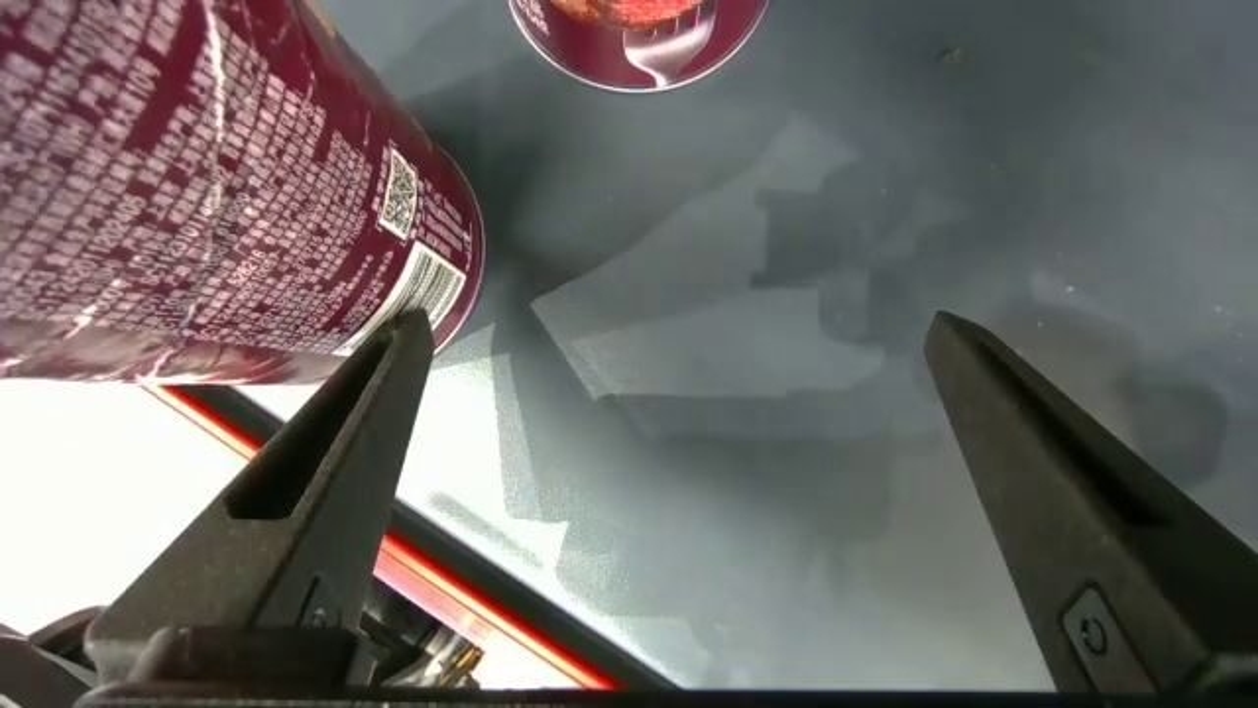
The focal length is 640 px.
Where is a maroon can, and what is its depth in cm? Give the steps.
Position in the image: (635, 46)
Edges: (533, 46), (742, 46)
Apparent span = 742 - 533 = 209 px
Real span ~ 4.9 cm
Depth = focal length * real span / apparent span = 640 * 4.9 / 209 = 15.0 cm
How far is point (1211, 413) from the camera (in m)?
0.16
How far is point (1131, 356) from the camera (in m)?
0.16
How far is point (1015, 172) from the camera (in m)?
0.16
